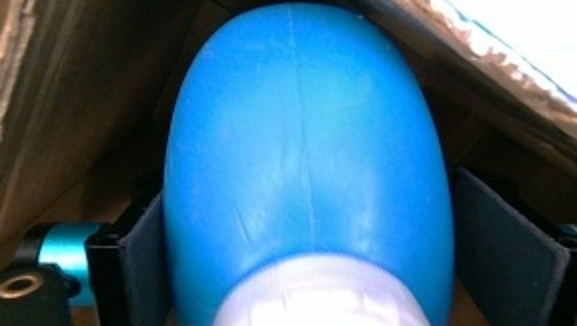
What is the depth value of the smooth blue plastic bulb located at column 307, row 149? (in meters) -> 0.076
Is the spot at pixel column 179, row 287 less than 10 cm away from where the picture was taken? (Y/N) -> Y
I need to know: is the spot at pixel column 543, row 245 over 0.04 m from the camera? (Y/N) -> Y
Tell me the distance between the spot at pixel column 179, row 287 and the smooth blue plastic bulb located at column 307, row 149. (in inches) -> 1.4
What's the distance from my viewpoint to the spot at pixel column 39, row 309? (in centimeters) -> 6.0
